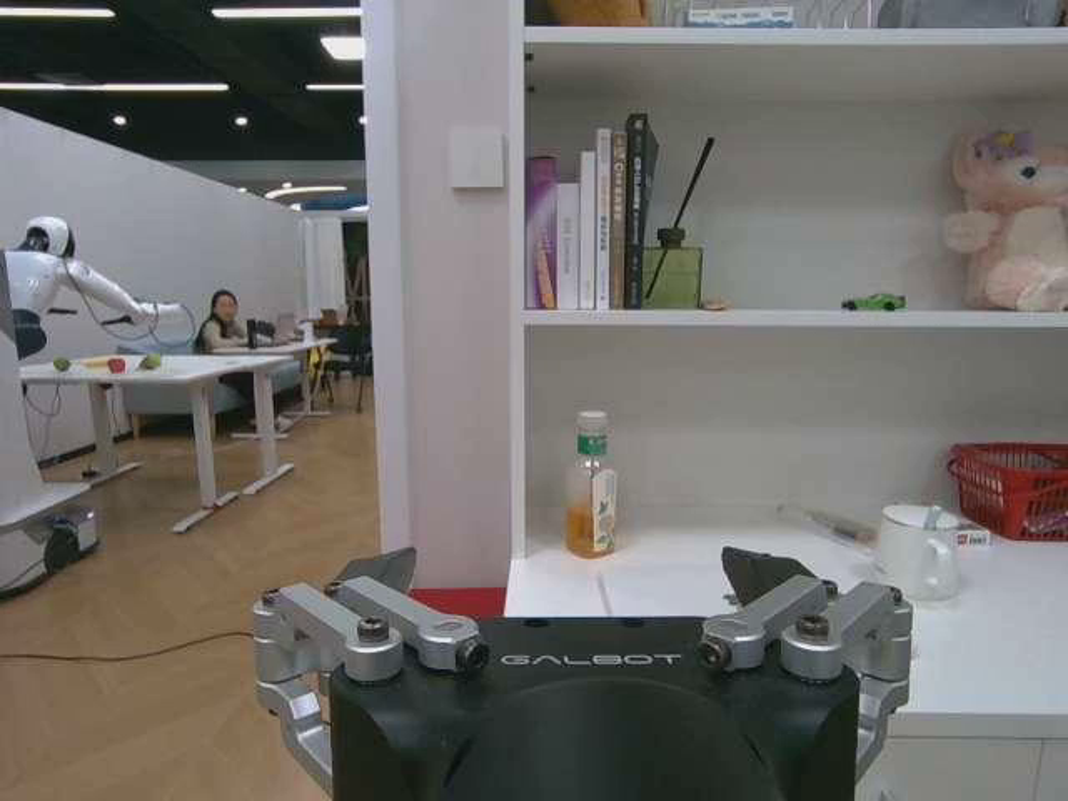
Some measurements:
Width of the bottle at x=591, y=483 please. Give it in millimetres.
To fit around the bottle at x=591, y=483, the fingers should spread 65 millimetres.
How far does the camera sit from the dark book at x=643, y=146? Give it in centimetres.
In this image, the depth of the dark book at x=643, y=146 is roughly 87.1 centimetres.
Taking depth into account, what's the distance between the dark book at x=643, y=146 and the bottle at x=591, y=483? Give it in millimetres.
Taking depth into account, the dark book at x=643, y=146 and the bottle at x=591, y=483 are 457 millimetres apart.
